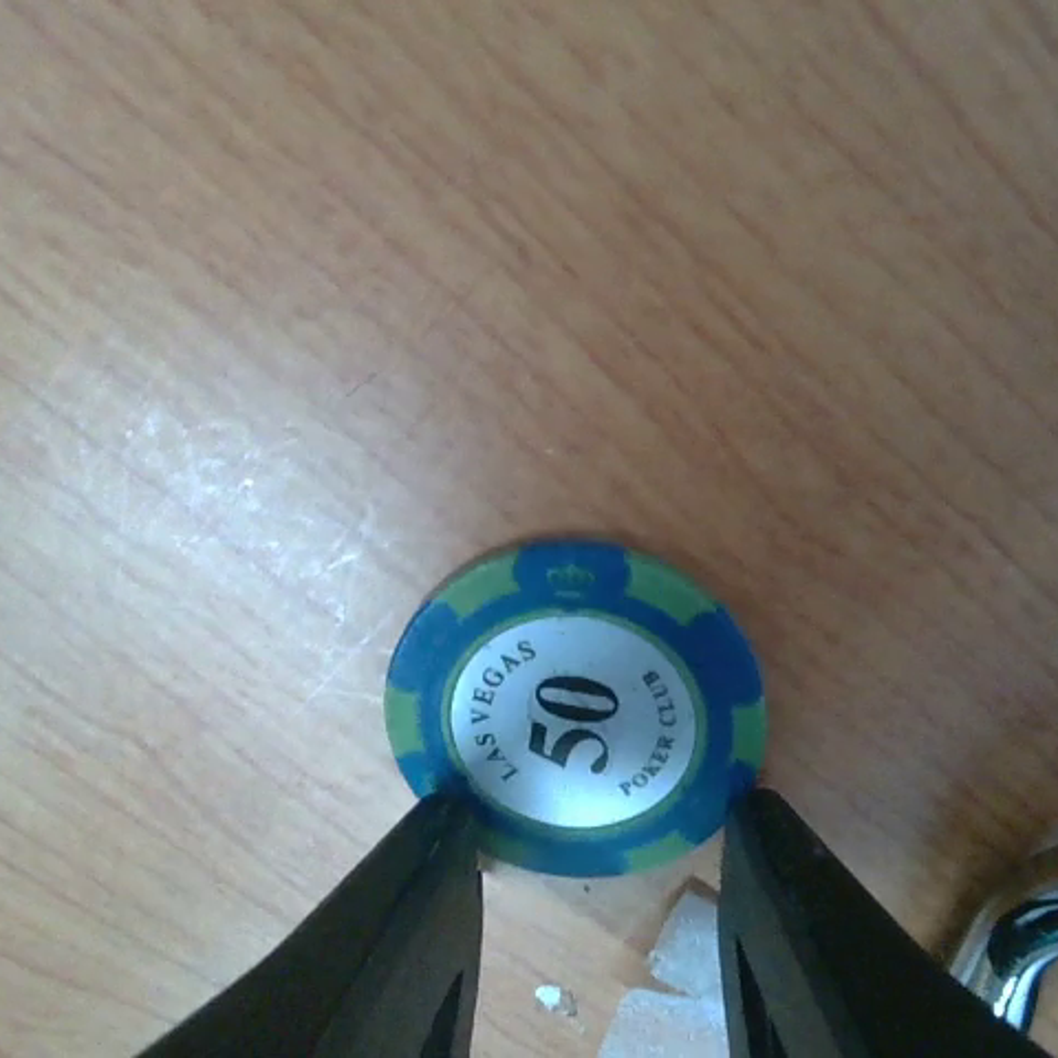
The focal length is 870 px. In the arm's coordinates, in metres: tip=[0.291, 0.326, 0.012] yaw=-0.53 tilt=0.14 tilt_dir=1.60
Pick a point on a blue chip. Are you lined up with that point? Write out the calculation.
Blue chip: at (571, 684)
Where the gripper would land: (599, 833)
Offset right in the image ≈ -0.002 m
Offset up in the image ≈ 0.020 m
Image right, in the arm's axes = (cos(yaw), sin(yaw)) = (cos(-0.53), sin(-0.53)) = (0.863, -0.506)
Image up, in the arm's axes = (-sin(yaw), cos(yaw)) = (0.506, 0.863)
Move = offset right × image right + offset up × image up = -0.002 × (0.863, -0.506) + 0.020 × (0.506, 0.863) = (0.008, 0.018) m
Goal = tip + move = (0.291, 0.326) + (0.008, 0.018) = (0.299, 0.344) m
Distance to move = √(0.008² + 0.018²) = 0.01970 m
Lined up (within 0.02 m)? 0.01970 < 0.02, so yes
